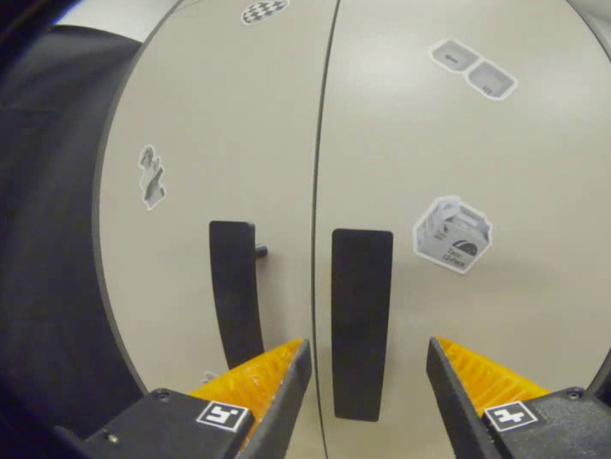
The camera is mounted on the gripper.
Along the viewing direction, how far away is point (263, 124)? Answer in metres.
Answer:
0.182 m, roughly.
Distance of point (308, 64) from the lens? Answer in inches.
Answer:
Around 6.7 in.
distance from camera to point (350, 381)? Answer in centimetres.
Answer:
It's about 14.6 cm away.
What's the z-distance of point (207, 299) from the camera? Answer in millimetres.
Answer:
207 mm or so.
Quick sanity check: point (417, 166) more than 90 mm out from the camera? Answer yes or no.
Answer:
Yes
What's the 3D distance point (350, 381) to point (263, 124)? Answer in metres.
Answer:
Approximately 0.201 m.
